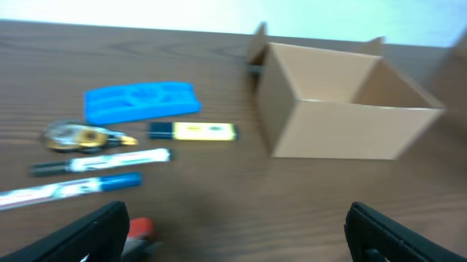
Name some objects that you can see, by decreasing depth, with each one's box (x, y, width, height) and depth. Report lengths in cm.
- blue plastic object: [85, 82, 116, 43]; 31.2 cm
- yellow highlighter: [148, 122, 91, 18]; 29.5 cm
- cardboard box: [247, 24, 197, 135]; 25.1 cm
- blue marker: [0, 172, 142, 38]; 21.1 cm

